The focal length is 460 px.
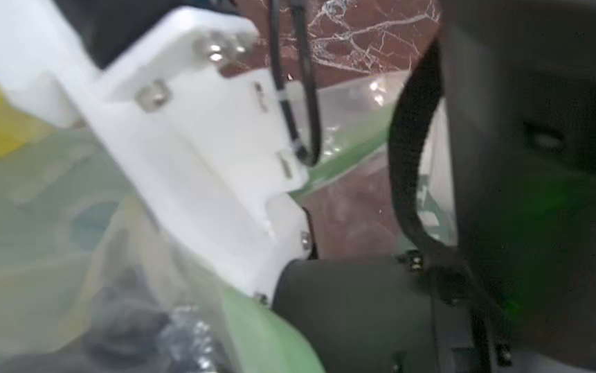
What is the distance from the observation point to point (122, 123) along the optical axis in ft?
0.370

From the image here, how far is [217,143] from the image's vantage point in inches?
4.79

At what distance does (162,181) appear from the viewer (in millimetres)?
113

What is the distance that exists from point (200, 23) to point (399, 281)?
6.9 cm

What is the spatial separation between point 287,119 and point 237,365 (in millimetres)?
56

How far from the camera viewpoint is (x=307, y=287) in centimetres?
11.9

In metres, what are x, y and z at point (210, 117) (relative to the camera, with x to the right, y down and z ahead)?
(-0.020, -0.015, 0.121)

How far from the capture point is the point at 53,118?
119 millimetres

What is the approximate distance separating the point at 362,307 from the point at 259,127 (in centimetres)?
4.9

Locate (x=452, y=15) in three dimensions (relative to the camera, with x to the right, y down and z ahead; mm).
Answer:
(20, -21, 60)

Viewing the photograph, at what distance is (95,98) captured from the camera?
11.0 centimetres

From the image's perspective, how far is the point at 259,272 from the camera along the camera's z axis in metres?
0.120

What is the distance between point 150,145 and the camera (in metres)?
0.115

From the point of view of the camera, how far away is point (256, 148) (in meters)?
0.123

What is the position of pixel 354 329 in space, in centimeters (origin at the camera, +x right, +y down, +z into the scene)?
(1.4, 3.2, 10.6)
